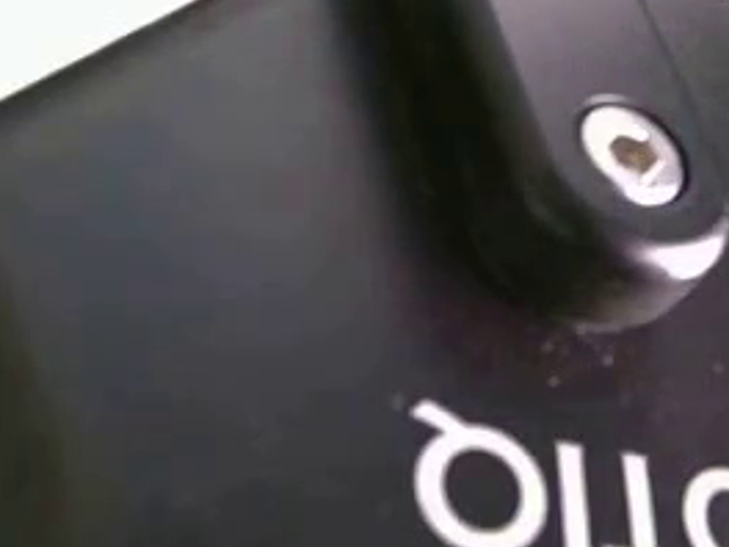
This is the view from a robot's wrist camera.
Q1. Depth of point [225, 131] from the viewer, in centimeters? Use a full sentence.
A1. The depth of point [225, 131] is 7.5 cm.

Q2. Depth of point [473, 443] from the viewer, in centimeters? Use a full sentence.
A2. The depth of point [473, 443] is 6.8 cm.

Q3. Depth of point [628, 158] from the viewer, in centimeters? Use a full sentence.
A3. The depth of point [628, 158] is 7.5 cm.

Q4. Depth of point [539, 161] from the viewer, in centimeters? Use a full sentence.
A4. The depth of point [539, 161] is 7.1 cm.

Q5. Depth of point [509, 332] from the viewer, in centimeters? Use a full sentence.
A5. The depth of point [509, 332] is 7.3 cm.

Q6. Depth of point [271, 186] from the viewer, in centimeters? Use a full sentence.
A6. The depth of point [271, 186] is 7.3 cm.

